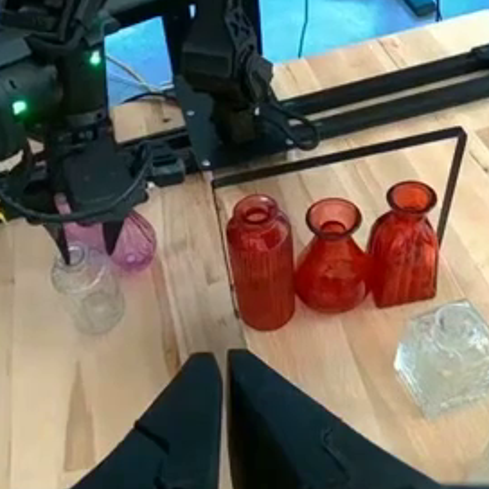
What's the ribbed red vase at (401,240)'s width in centimetres? Answer in JSON. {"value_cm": 5.3}
Guess how far the ribbed red vase at (401,240) is from the lens. In centimetres, please. Answer in JSON. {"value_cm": 47.0}
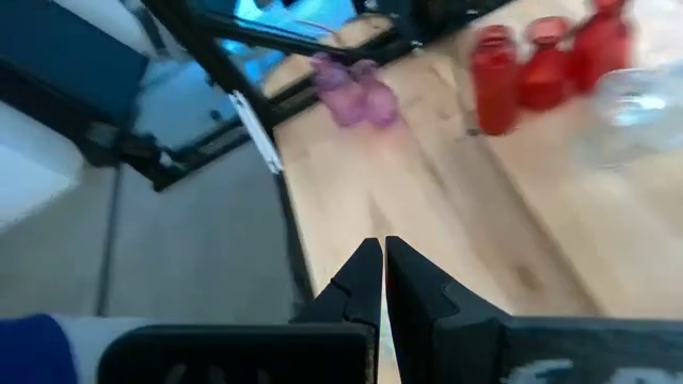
What's the pink vase at (337,90)'s width in centimetres? Answer in JSON. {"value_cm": 6.0}
Guess how far the pink vase at (337,90) is from the lens. In centimetres, please. Answer in JSON. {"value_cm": 54.1}
